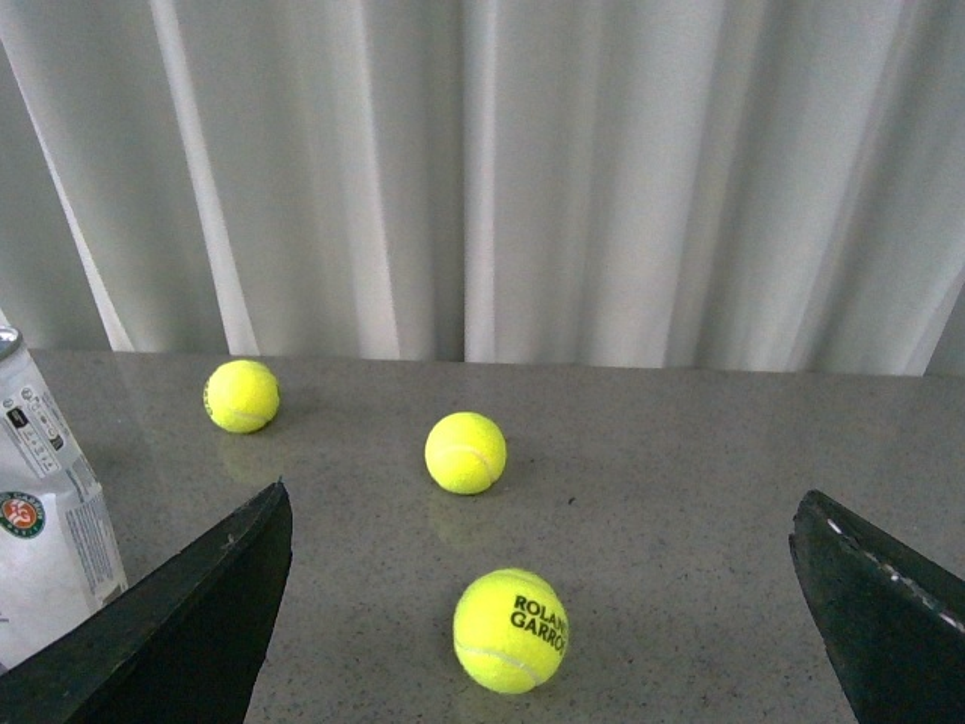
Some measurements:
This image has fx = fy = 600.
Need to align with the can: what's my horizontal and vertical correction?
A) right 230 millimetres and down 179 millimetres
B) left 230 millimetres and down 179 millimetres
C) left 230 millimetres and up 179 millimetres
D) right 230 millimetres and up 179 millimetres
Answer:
B) left 230 millimetres and down 179 millimetres
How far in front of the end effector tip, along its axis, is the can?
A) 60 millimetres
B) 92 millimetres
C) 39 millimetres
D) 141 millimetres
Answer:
D) 141 millimetres
